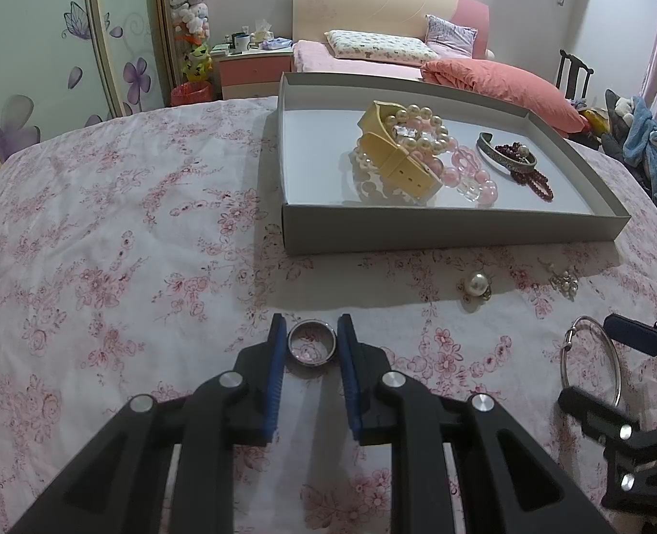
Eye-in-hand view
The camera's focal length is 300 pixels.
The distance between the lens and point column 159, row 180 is 18 centimetres.
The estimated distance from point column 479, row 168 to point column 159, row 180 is 24 centimetres.
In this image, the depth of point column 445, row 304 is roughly 14 centimetres.
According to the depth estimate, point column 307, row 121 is 24 centimetres from the camera.
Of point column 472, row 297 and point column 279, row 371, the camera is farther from point column 472, row 297.
